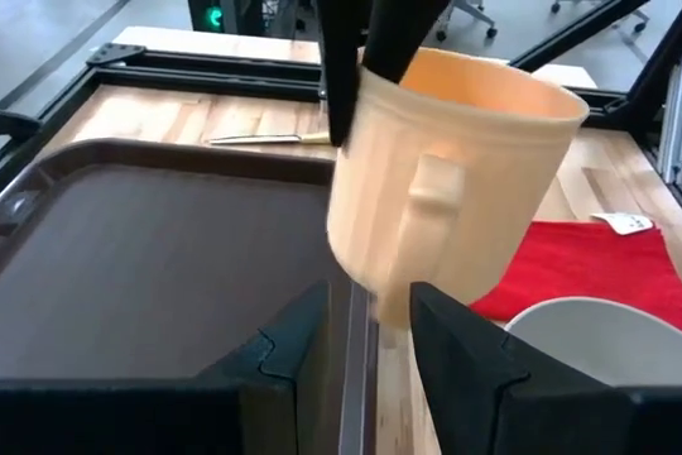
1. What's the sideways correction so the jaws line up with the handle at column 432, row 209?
The side-to-side move that centers the gripper on the handle at column 432, row 209 is 2.1 cm to the right.
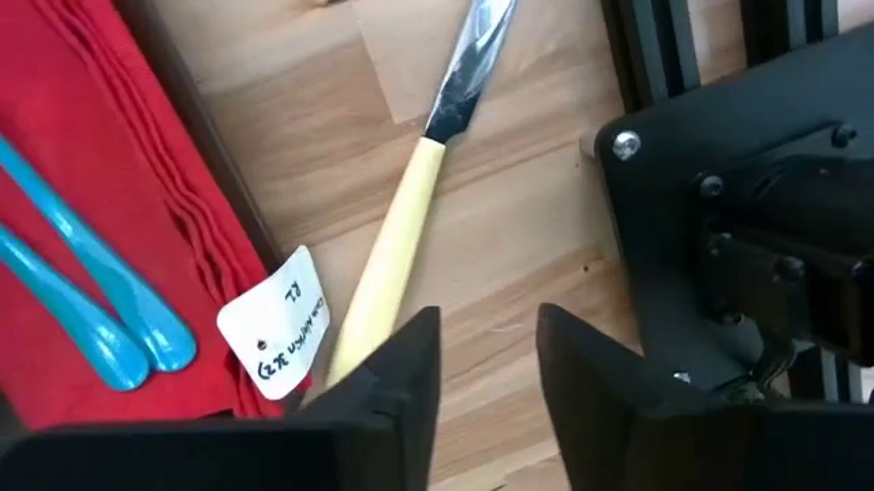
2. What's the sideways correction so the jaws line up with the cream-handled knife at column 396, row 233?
The side-to-side move that centers the gripper on the cream-handled knife at column 396, row 233 is 2.8 cm to the left.
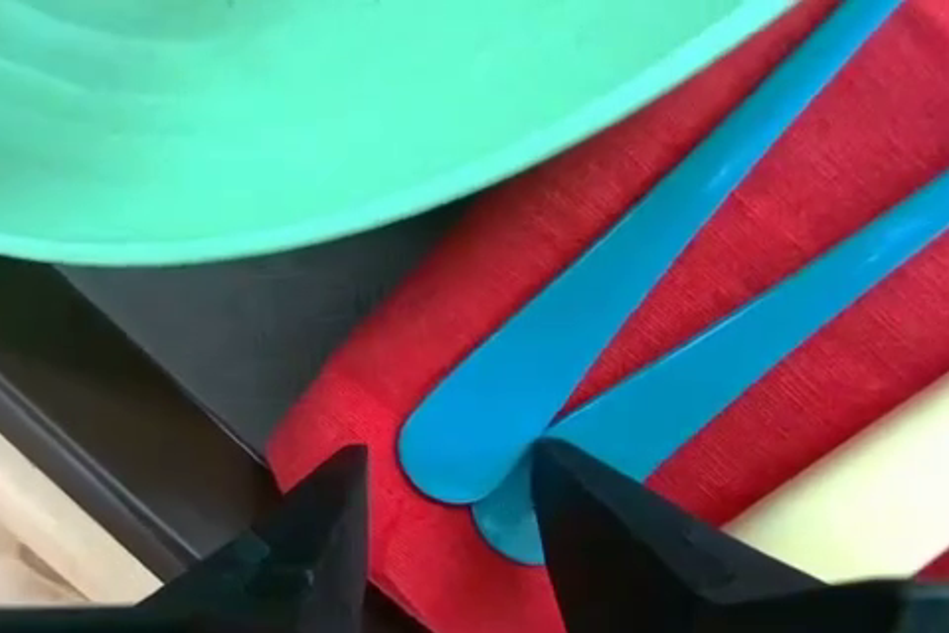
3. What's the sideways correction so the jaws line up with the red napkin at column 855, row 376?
The side-to-side move that centers the gripper on the red napkin at column 855, row 376 is 5.8 cm to the right.
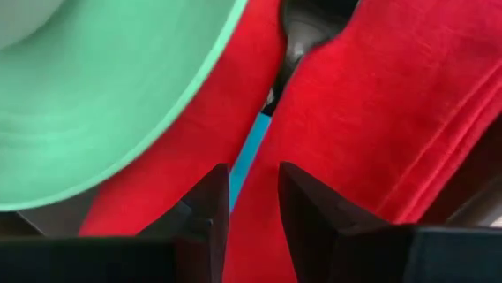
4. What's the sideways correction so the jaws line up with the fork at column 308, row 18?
The side-to-side move that centers the gripper on the fork at column 308, row 18 is 1.9 cm to the right.
